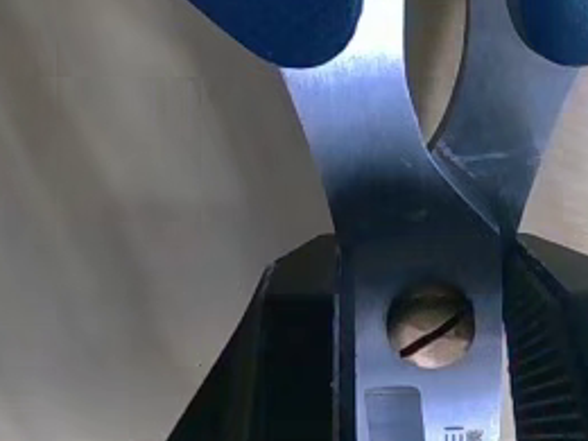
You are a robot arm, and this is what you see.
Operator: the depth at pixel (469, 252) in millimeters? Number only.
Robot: 95
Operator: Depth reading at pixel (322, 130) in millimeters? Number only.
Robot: 89
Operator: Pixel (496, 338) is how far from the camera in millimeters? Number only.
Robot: 100
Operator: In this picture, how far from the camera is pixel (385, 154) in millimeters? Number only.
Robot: 90
